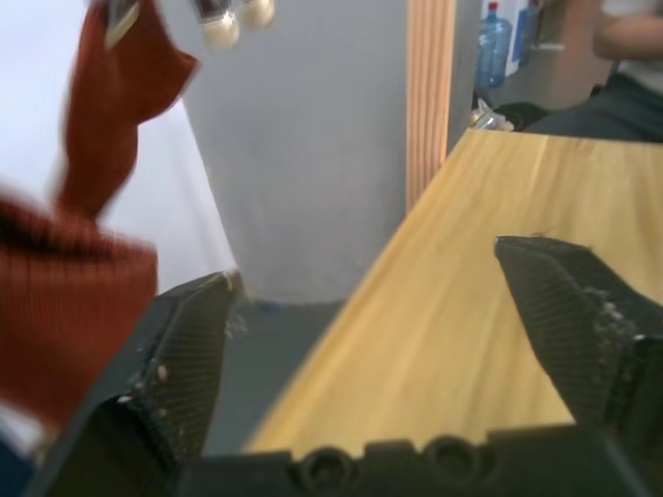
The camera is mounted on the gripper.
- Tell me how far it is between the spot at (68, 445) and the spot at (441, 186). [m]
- 0.432 m
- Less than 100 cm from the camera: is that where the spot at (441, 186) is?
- Yes
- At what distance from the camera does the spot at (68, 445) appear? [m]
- 0.062 m
